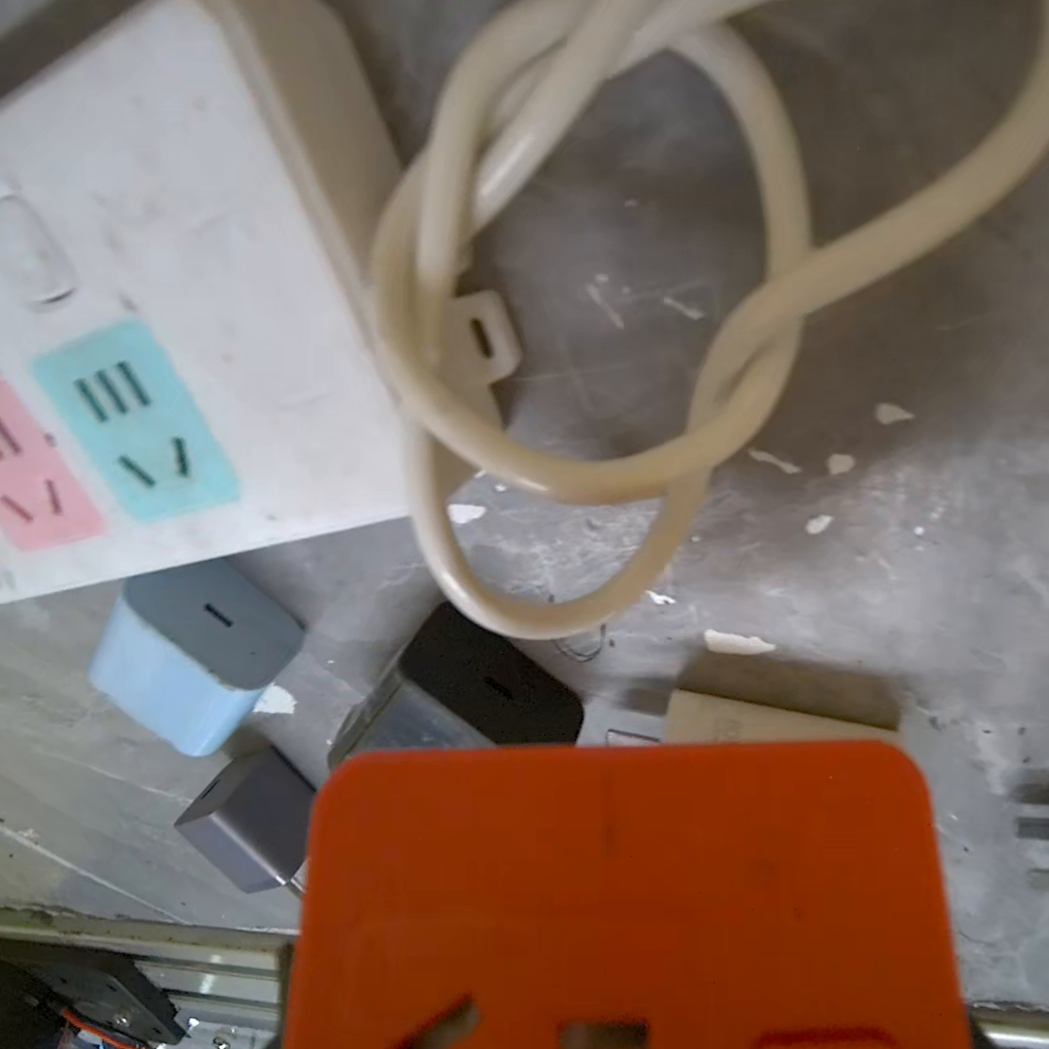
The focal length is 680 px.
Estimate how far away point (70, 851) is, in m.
0.318
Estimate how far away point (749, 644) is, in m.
0.162
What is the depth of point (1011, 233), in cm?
10.8
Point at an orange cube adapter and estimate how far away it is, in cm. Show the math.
Location: (630, 953)
Edges: (297, 953), (953, 953)
Size in pixels = 953 - 297 = 656 px
True size ≈ 5.8 cm
Distance = focal length · true size / size in pixels = 680 · 5.8 / 656 = 6.0 cm
